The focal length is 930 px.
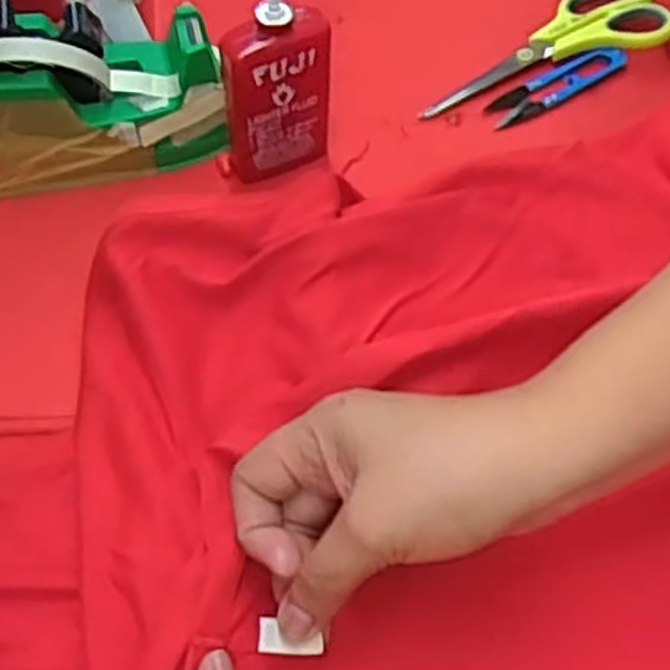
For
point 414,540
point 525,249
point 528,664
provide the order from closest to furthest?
point 414,540, point 528,664, point 525,249

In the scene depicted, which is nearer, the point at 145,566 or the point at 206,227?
the point at 145,566

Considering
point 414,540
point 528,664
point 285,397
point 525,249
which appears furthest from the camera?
point 525,249

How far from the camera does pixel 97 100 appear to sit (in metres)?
0.51

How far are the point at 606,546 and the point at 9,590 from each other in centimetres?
26.4

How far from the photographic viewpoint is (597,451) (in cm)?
32.6

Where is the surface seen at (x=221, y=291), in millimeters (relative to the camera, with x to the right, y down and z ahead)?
(-56, -22, 462)

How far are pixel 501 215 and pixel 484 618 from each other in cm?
21.3

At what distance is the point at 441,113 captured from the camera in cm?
56.9

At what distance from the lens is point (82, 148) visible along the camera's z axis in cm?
51.0

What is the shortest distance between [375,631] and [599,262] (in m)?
0.24

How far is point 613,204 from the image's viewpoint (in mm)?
514

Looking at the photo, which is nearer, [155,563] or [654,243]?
[155,563]

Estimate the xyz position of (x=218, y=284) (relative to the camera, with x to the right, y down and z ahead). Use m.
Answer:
(-0.058, -0.025, 0.464)

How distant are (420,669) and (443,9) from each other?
1.473 ft

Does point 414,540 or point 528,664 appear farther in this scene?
point 528,664

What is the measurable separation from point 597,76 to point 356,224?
0.721 ft

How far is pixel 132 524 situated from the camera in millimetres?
417

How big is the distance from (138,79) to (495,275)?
22.2 centimetres

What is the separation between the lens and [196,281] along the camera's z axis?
1.521 feet

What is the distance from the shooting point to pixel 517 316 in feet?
1.45

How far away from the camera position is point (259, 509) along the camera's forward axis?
0.38 meters

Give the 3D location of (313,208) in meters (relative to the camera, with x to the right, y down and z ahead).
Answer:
(-0.011, -0.065, 0.470)
